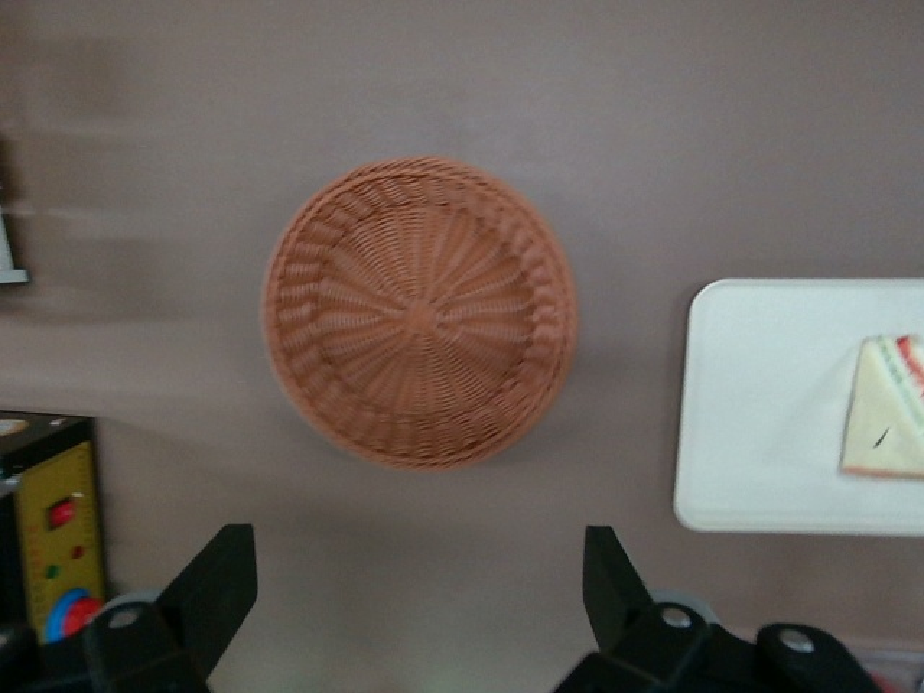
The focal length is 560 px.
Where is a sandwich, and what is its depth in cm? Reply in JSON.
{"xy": [884, 425], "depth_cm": 56.8}
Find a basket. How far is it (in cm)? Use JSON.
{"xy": [419, 311], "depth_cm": 56.0}
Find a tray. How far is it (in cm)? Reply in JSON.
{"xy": [750, 419], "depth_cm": 57.5}
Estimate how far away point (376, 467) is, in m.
0.612
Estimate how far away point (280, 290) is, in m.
0.527
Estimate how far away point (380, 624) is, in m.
0.652
